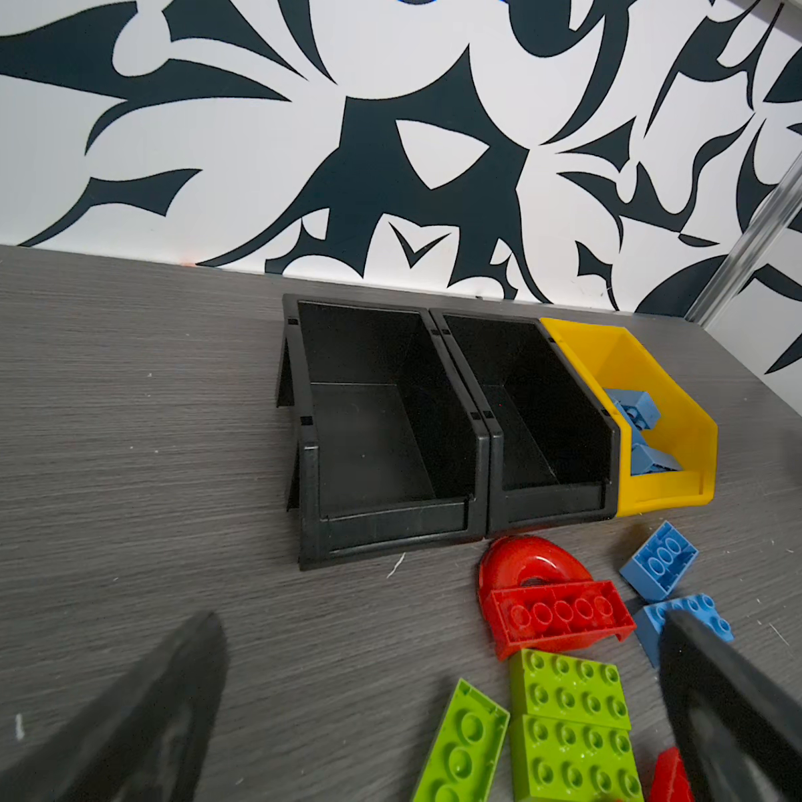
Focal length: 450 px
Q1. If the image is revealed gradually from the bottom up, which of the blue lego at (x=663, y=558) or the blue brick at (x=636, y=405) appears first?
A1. the blue lego

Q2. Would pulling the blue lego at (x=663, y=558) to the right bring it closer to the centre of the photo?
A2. no

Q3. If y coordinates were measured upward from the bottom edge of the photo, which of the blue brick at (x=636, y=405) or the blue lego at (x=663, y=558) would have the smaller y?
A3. the blue lego

